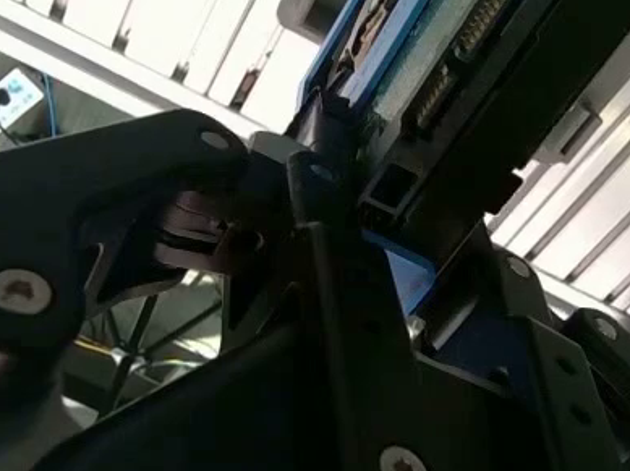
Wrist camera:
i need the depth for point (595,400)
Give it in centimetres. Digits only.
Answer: 9.1
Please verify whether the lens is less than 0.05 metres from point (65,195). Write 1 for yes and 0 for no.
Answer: 0
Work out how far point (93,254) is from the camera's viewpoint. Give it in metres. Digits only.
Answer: 0.093
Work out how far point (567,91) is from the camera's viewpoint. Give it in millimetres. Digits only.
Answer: 104
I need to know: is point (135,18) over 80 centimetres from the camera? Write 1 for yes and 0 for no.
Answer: 0
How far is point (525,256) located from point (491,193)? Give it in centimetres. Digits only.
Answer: 38.3
